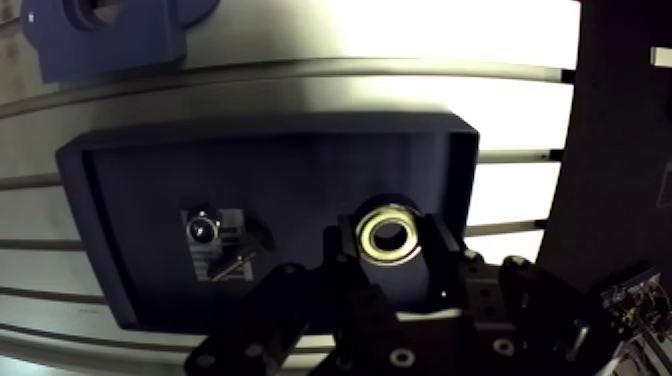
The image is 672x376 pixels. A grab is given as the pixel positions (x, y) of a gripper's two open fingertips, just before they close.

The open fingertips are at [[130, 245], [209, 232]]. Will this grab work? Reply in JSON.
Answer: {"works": false, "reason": "finger_hits_object"}

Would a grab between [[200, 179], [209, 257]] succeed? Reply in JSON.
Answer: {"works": true}

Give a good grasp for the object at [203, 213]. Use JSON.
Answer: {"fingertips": [[173, 204], [240, 235]]}

